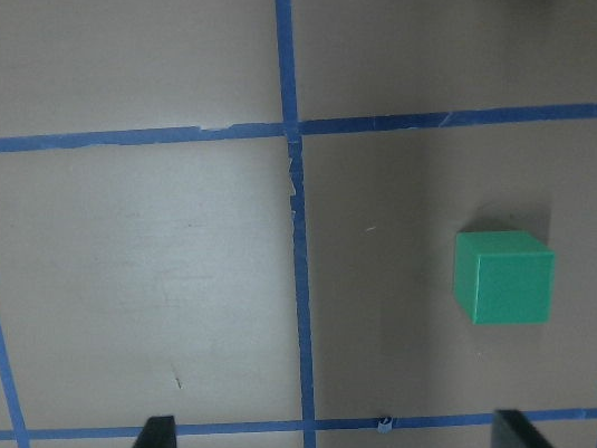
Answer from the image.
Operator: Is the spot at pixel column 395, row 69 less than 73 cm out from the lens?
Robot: yes
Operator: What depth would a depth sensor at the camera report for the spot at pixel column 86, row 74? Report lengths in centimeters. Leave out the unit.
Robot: 34.5
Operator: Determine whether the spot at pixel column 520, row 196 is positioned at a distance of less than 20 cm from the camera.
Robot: no
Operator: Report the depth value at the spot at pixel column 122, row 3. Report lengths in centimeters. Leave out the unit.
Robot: 33.3
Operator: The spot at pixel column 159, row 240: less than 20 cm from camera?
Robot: no
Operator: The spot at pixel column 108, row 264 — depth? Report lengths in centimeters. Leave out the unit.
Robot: 38.2
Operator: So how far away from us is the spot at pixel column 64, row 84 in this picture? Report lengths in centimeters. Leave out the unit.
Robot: 34.7
